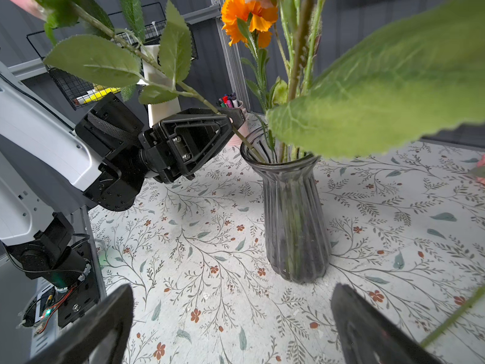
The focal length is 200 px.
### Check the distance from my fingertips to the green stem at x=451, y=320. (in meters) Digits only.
0.311

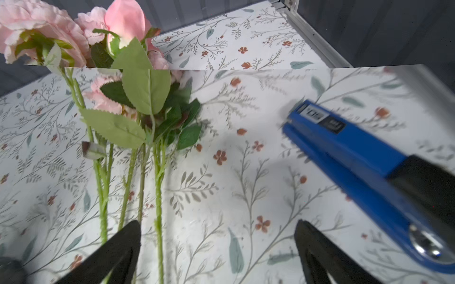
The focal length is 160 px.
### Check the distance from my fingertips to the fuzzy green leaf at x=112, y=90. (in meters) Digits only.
0.167

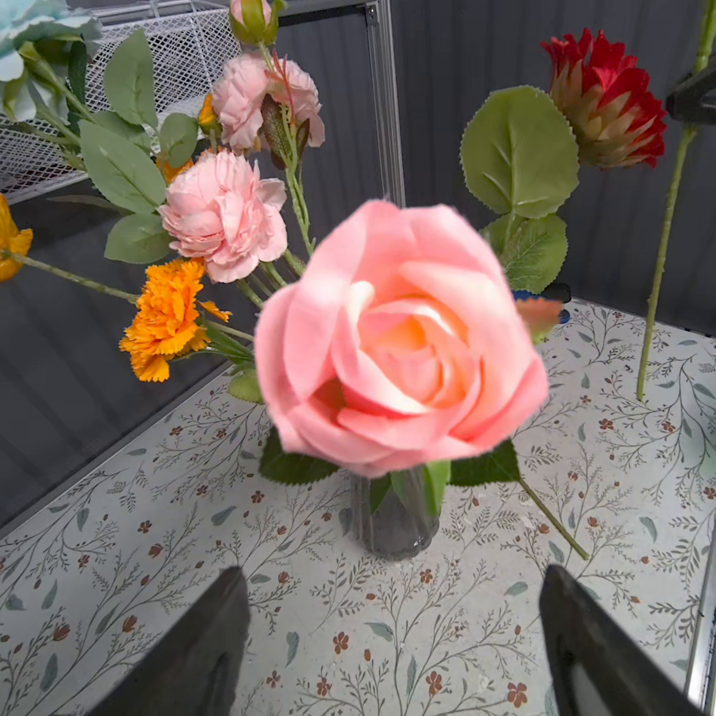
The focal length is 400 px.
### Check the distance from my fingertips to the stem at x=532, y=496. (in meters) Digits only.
0.427

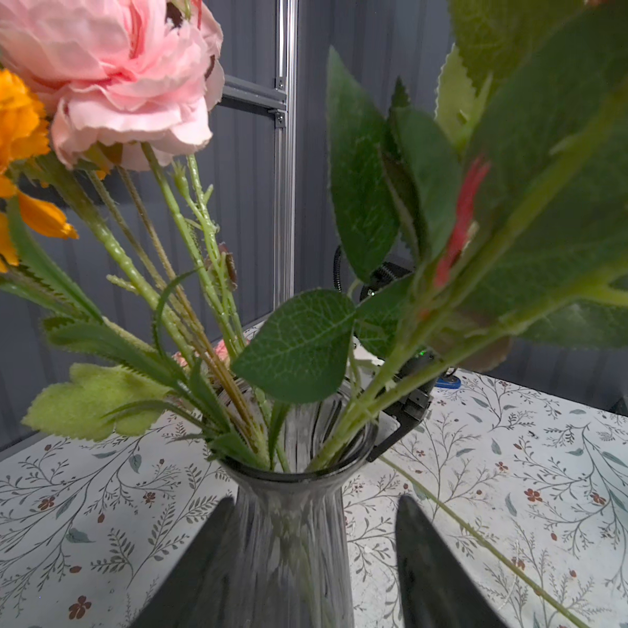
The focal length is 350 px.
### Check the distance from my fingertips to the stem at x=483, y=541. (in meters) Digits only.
0.362

